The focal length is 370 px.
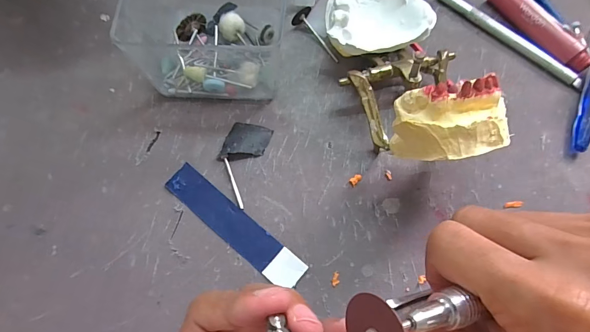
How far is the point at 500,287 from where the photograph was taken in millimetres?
122

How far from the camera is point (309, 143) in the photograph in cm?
24.6

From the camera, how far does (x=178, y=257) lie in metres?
0.22

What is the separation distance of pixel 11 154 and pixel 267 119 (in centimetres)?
17.4

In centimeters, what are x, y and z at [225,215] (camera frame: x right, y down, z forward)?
(-4.4, 3.1, 22.7)

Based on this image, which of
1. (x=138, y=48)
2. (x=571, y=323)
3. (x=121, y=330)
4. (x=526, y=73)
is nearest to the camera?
(x=571, y=323)

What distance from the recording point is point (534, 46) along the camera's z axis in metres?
0.27

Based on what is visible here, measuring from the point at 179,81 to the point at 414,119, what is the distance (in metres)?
0.16

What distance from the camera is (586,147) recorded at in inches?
9.24

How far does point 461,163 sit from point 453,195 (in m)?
0.02

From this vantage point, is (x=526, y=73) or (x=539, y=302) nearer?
(x=539, y=302)

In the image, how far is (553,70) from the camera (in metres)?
0.26

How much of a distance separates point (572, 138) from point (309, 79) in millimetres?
178

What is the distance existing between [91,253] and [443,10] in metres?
0.30

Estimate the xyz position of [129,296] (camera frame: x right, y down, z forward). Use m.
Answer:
(-0.097, 0.077, 0.209)

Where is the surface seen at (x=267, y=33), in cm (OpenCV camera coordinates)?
(-2.0, -9.7, 27.2)

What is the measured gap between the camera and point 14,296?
0.685ft

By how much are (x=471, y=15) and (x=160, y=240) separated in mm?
272

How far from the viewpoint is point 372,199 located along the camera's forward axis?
23.2cm

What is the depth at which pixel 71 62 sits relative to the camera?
0.27 m

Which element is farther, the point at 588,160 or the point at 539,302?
the point at 588,160

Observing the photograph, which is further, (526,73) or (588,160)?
(526,73)

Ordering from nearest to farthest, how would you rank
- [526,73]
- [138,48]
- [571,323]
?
[571,323] < [138,48] < [526,73]
